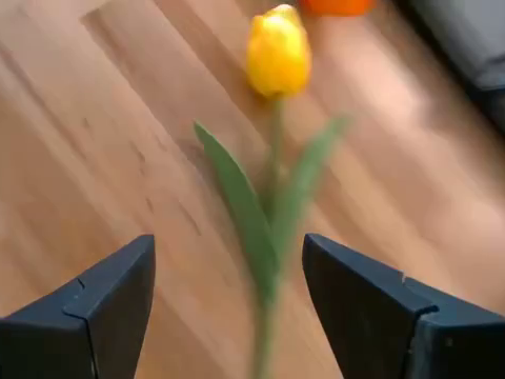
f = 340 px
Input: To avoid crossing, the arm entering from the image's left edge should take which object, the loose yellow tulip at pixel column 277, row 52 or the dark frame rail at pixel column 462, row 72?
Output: the loose yellow tulip
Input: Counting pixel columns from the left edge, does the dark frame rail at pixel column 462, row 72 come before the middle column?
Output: no
